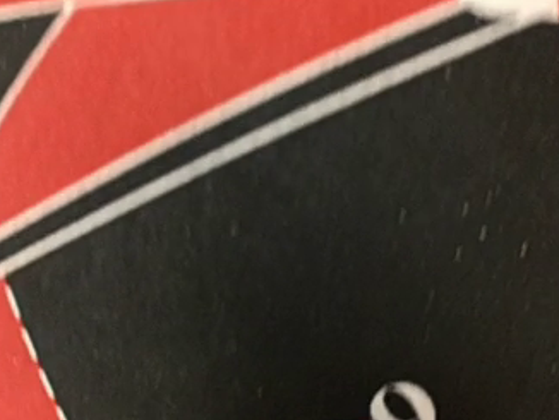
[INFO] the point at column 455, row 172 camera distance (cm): 7.4
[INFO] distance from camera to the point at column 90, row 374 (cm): 9.0
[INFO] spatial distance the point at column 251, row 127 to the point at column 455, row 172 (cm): 2.7
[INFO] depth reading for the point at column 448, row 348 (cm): 8.1
